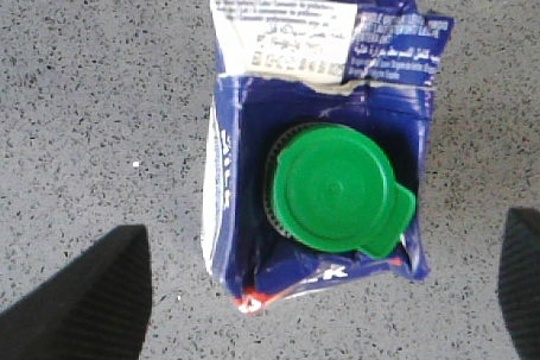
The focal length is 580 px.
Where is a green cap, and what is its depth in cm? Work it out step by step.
Pixel: (337, 199)
Endpoints: (277, 160), (406, 225)
Size in the image = √((406 - 277)² + (225 - 160)²) = 144 px
Actual size ≈ 3.8 cm
Depth = focal length × actual size / size in the image = 580 × 3.8 / 144 = 15.3 cm
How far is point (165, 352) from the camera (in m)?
0.315
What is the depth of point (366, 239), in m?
0.149
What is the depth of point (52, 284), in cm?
8.4
